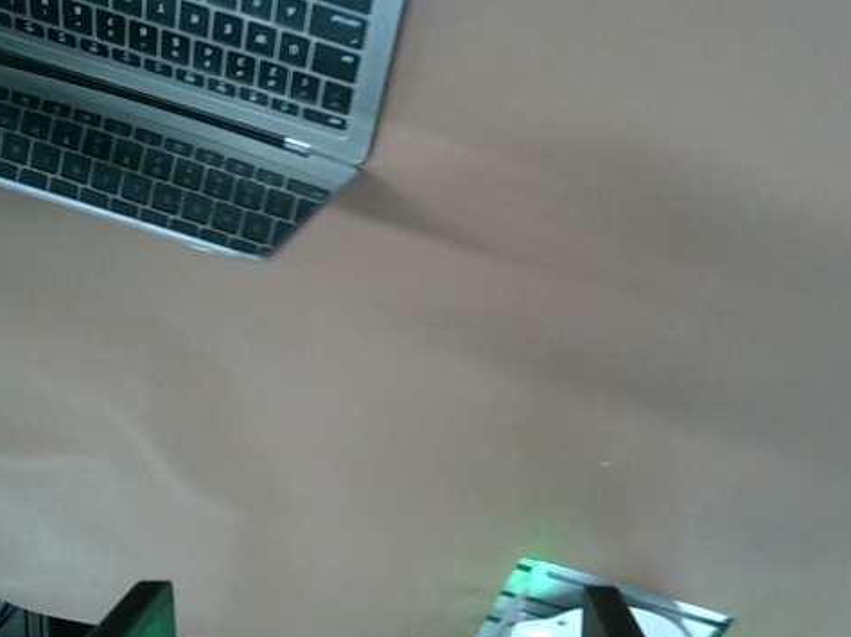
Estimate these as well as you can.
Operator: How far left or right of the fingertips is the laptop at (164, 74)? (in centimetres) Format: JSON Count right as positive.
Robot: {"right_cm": -14.2}
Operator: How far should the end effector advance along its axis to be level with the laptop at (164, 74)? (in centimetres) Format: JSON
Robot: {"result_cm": 26.5}
